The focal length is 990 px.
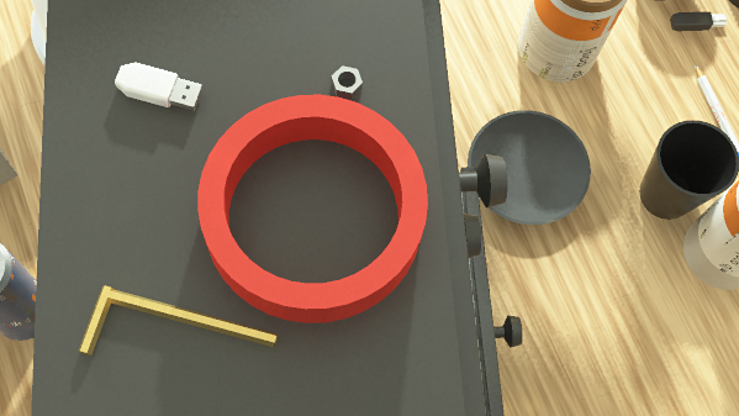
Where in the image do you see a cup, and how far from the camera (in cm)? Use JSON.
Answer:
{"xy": [690, 167], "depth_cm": 93.8}

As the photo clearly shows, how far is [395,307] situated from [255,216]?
0.075m

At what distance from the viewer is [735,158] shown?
0.873 meters

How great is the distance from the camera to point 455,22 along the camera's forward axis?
100.9 cm

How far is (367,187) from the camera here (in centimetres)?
45.1

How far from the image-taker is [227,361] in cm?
42.0

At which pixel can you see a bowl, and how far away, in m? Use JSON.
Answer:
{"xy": [534, 166], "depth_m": 0.953}

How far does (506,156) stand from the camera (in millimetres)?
955

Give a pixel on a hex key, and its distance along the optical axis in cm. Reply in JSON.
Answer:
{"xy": [167, 312], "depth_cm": 42.1}

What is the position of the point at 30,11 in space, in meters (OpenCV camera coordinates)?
(-0.336, -0.194, 0.991)

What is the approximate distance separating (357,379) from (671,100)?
2.202 feet

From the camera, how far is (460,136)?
0.965 meters

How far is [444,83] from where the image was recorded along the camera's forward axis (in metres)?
0.491

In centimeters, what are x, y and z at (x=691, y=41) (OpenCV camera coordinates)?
(32.9, -17.0, 101.4)

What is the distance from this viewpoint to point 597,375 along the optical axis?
88.8cm
